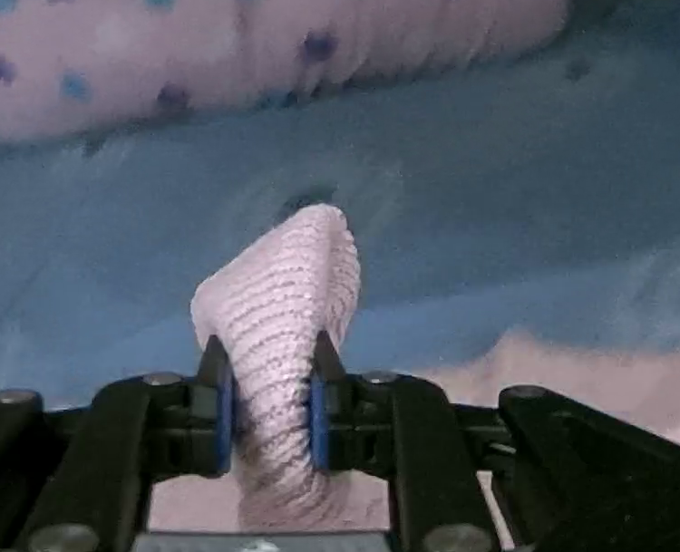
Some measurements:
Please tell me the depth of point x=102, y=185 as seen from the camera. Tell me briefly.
723 millimeters, roughly.
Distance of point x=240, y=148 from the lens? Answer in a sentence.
The camera is 733 millimeters from point x=240, y=148.
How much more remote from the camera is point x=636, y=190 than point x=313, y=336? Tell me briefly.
Around 378 millimeters deeper.
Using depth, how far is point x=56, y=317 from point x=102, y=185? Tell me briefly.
Somewhere around 244 millimeters.
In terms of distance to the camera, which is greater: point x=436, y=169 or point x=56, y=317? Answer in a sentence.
Point x=436, y=169 sits farther back.
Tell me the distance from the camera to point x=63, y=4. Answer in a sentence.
I'd say 702 millimeters.
